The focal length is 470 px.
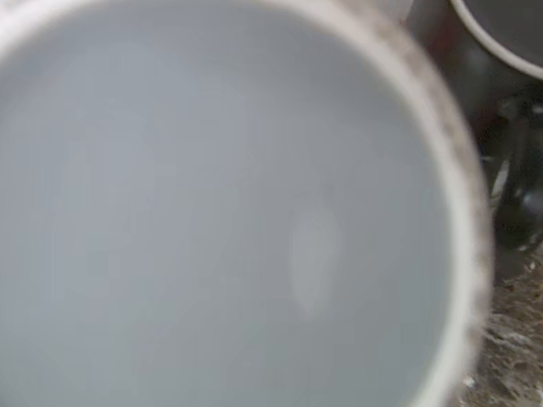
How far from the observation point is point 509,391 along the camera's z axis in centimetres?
22.6

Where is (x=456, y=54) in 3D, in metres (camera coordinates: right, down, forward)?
(0.058, -0.046, 0.159)

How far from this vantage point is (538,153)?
15.4 cm

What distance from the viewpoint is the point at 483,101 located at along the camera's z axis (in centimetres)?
16.6

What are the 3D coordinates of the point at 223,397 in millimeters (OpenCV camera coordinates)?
(-5, 17, 45)

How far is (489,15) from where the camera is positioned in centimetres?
14.7

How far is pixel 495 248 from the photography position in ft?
0.55

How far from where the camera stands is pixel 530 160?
154 millimetres

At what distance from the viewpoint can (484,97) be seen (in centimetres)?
16.3

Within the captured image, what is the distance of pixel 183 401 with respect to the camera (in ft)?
0.15

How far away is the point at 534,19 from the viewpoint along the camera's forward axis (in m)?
0.15

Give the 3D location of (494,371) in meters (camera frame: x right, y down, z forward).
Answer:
(0.093, 0.066, 0.228)
